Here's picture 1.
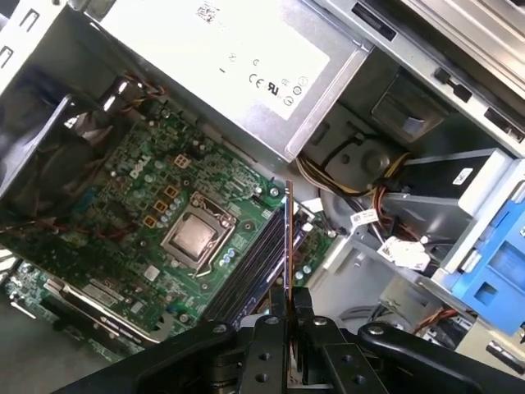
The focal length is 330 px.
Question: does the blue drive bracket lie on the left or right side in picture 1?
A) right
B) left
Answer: A

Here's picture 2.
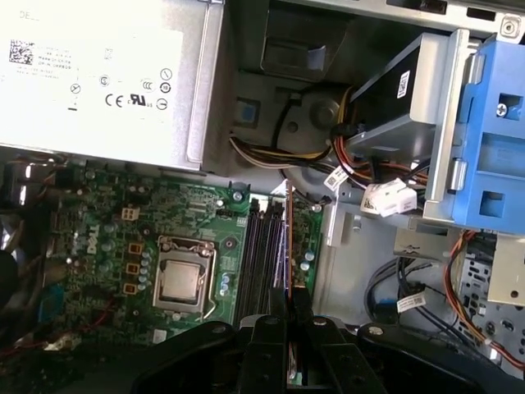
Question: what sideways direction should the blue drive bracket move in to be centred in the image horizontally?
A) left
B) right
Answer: A

